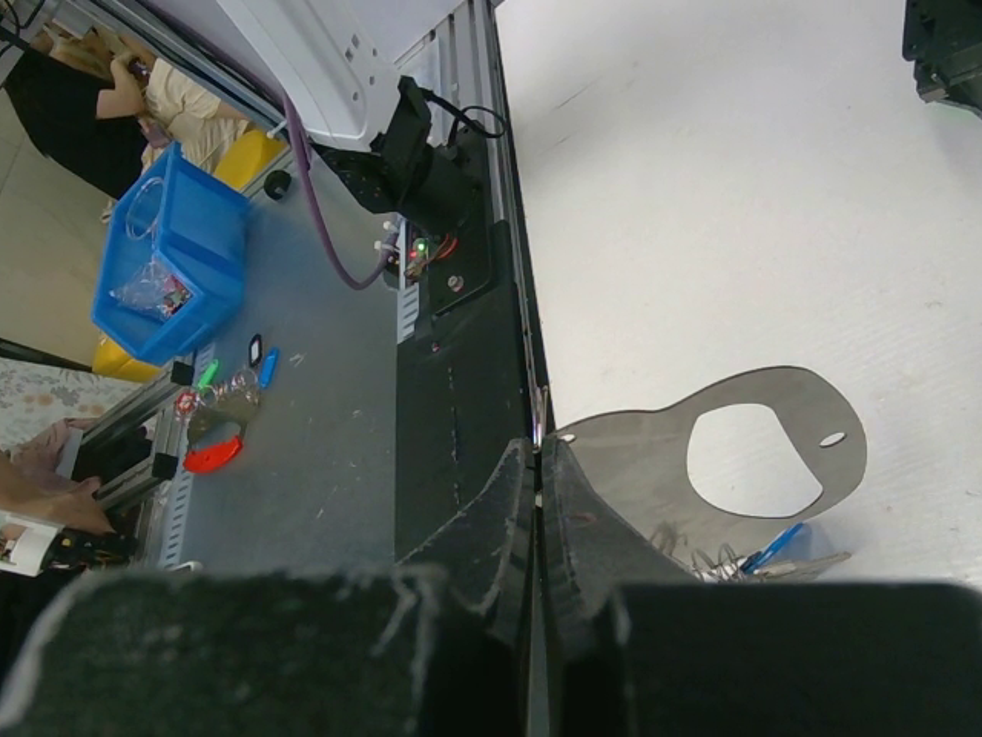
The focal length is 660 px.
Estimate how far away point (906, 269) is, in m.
0.337
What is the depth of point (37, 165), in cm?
234.6
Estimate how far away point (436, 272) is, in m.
0.574
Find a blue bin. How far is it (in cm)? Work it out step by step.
Pixel: (180, 214)
Edges: (113, 339), (230, 189)
Apparent span = sqrt((230 - 113)^2 + (339 - 189)^2) = 190 px
Actual span ≈ 24.0 cm
Distance = focal length * actual span / apparent span = 660 * 24.0 / 190 = 83.4 cm
